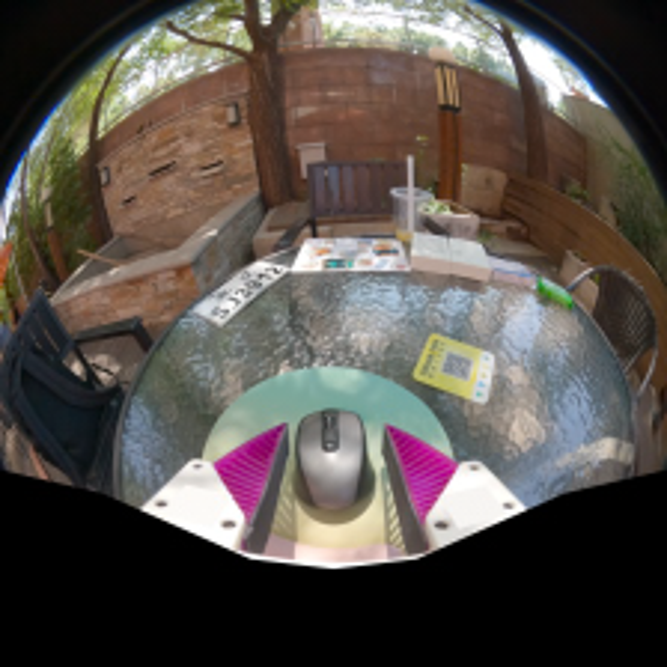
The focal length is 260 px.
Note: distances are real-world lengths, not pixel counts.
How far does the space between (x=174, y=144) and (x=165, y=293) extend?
7.643 feet

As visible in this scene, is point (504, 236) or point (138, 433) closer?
point (138, 433)

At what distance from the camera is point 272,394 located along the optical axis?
10.33 inches

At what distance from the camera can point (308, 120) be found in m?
2.31

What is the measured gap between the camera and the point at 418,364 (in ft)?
0.92

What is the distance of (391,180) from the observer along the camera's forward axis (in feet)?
3.31

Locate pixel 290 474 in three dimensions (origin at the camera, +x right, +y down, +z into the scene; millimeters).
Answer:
(-37, 120, 195)

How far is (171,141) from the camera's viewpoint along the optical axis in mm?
2029

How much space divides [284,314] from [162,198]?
3594mm

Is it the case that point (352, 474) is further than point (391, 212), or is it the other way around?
point (391, 212)

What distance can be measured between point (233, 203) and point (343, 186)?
1808 mm

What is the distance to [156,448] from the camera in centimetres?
21.2

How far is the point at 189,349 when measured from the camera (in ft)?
1.07

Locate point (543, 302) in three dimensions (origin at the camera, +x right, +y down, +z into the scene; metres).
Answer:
(0.378, -0.055, 0.352)

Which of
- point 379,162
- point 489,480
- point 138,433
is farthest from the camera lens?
point 379,162

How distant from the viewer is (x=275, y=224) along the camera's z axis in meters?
2.16

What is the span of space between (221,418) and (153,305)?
5.816 feet

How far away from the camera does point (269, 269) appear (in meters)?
0.47

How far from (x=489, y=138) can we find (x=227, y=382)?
4.02 metres

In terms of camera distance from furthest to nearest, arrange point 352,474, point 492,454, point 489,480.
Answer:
point 492,454, point 352,474, point 489,480

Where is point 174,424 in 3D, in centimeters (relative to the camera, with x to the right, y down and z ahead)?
(-17.8, 10.2, 23.7)

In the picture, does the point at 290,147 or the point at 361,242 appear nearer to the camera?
the point at 361,242

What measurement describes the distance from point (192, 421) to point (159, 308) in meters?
1.73
